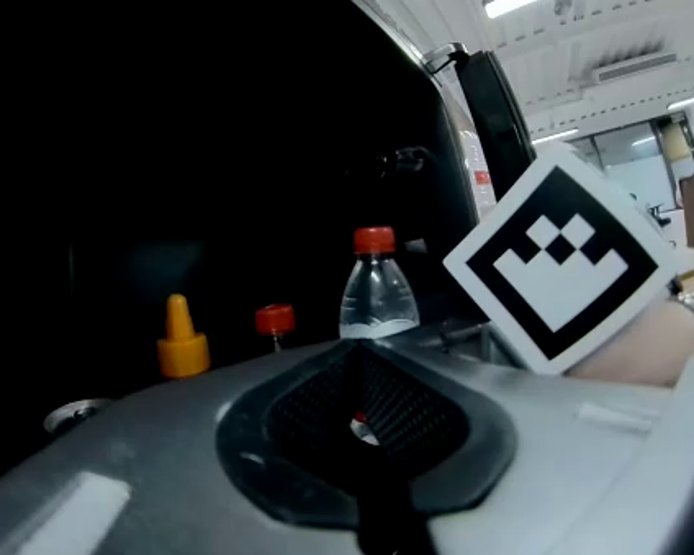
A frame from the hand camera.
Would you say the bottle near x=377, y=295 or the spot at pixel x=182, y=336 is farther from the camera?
The bottle near x=377, y=295.
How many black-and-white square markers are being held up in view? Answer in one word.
One
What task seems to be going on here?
Someone seems to be holding up a black-and-white marker for the camera near some bottles.
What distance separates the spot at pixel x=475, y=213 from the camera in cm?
About 20.7 cm.
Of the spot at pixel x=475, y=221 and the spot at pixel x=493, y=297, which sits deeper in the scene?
The spot at pixel x=475, y=221.
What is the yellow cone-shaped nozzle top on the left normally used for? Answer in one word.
Dispensing
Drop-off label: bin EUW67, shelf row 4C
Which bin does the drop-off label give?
Bin EUW67
